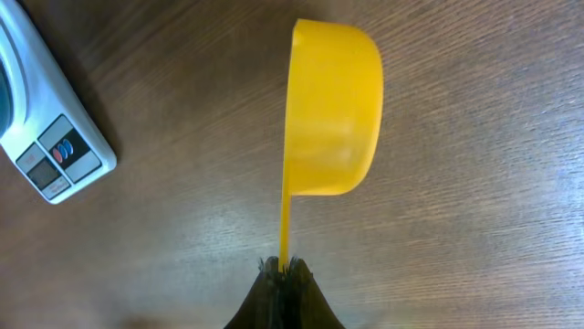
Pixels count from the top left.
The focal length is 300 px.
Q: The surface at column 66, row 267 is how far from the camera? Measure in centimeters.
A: It's 44 centimeters away.
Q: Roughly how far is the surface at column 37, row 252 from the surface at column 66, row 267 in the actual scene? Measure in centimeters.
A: It's about 7 centimeters.
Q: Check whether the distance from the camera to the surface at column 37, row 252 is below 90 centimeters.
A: Yes
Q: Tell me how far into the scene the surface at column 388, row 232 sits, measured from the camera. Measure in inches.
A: It's 8 inches away.
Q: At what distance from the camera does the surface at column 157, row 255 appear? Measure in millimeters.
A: It's about 321 millimeters away.
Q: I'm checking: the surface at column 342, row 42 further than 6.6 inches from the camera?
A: No
